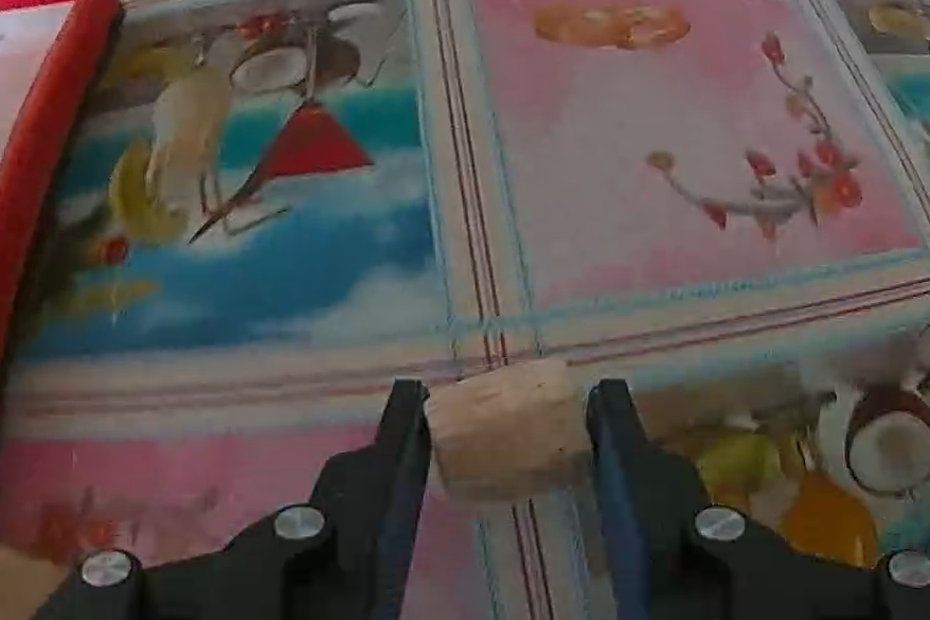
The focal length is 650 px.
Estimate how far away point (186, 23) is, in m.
0.195
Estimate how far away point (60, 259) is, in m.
0.148
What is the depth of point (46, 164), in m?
0.146
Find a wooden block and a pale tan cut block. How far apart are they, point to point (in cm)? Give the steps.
Wooden block: pixel (505, 427), depth ≈ 10.1 cm
Pale tan cut block: pixel (5, 585), depth ≈ 8.6 cm
Difference across the image ≈ 10.6 cm
Depth difference = 10.1 − 8.6 = 1.5 cm
Total distance = √(difference across the image² + depth difference²) = √(10.6² + 1.5²) = 10.7 cm
